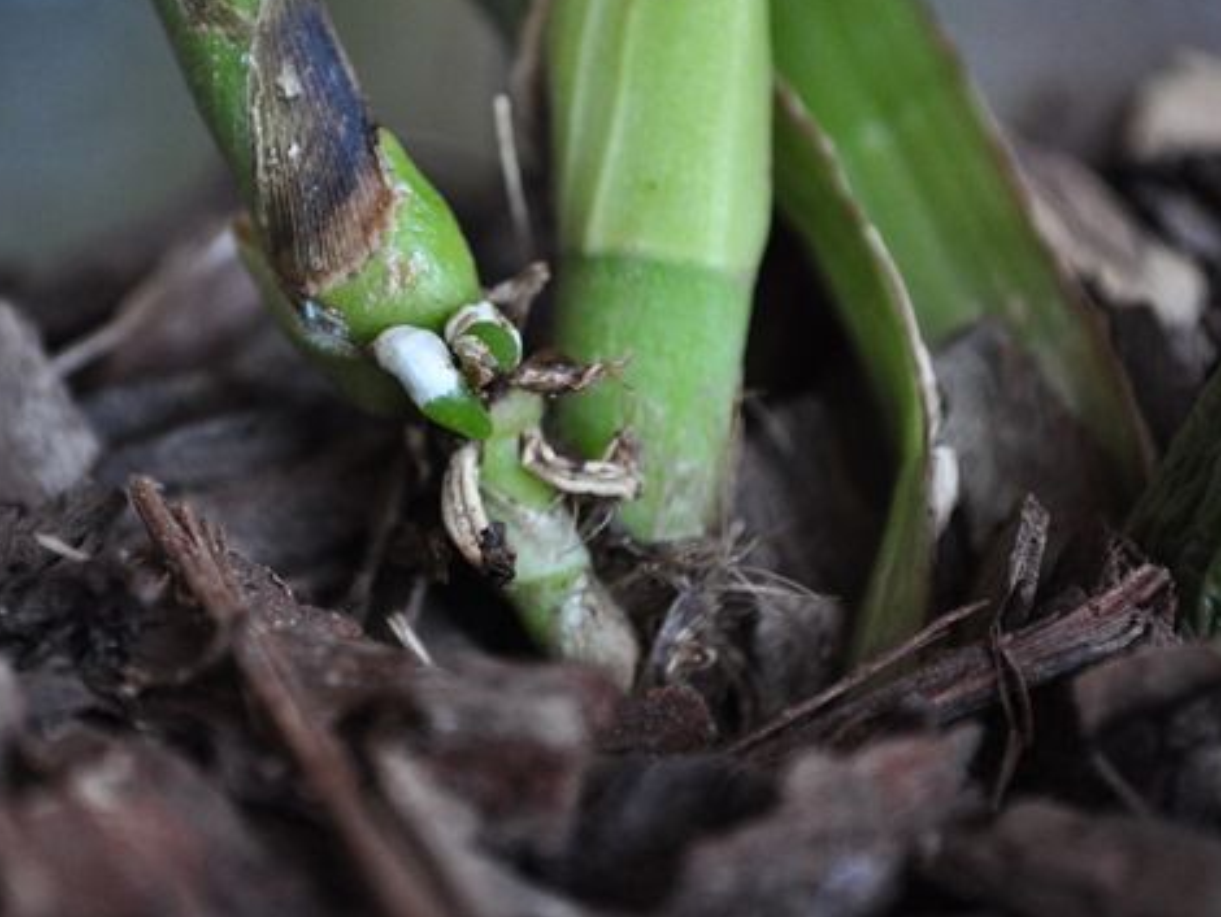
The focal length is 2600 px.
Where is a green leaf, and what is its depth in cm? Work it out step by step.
Position in the image: (884, 372)
Opposite edges: (796, 97), (920, 627)
Apparent span = √((920 - 796)² + (627 - 97)²) = 544 px
Physical span ≈ 3.7 cm
Depth = focal length · physical span / apparent span = 2600 · 3.7 / 544 = 17.7 cm
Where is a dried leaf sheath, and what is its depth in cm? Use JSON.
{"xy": [310, 138], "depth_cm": 15.4}
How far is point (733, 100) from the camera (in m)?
0.17
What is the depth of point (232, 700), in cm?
13.9
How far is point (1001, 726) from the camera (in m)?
0.15
